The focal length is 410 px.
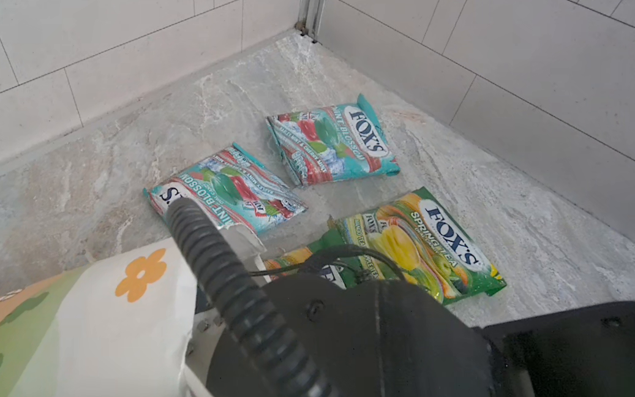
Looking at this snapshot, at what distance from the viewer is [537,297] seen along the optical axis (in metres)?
0.50

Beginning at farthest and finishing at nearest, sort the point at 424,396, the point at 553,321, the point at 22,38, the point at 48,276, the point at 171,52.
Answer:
the point at 171,52 > the point at 22,38 > the point at 48,276 > the point at 553,321 > the point at 424,396

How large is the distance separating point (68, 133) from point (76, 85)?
0.07 meters

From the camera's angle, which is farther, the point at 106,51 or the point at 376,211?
the point at 106,51

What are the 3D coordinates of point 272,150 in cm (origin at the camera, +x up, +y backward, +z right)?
(5.9, -56.4, -6.7)

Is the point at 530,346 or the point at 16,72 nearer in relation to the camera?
the point at 530,346

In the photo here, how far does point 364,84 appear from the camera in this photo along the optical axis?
2.292 ft

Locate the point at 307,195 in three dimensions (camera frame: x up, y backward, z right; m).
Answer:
(0.002, -0.526, -0.018)

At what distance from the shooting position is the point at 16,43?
42.9cm

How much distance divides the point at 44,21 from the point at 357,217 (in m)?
0.43

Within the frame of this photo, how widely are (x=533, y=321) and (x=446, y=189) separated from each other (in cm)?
42.7

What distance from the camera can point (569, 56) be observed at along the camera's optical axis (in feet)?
1.98

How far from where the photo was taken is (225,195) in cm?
45.9

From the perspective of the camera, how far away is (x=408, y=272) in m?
0.44

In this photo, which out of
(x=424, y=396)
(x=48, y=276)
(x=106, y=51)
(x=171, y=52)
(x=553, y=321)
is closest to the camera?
(x=424, y=396)

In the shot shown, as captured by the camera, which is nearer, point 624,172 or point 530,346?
point 530,346

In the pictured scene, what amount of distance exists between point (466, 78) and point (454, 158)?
0.14 metres

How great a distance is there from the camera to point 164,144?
0.53 m

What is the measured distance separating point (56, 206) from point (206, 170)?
183 millimetres

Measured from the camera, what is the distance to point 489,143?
0.72m

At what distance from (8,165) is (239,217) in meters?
0.31

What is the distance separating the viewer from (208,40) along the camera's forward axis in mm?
661

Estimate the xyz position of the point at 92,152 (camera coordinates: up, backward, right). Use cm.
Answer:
(5.6, -49.8, -29.8)
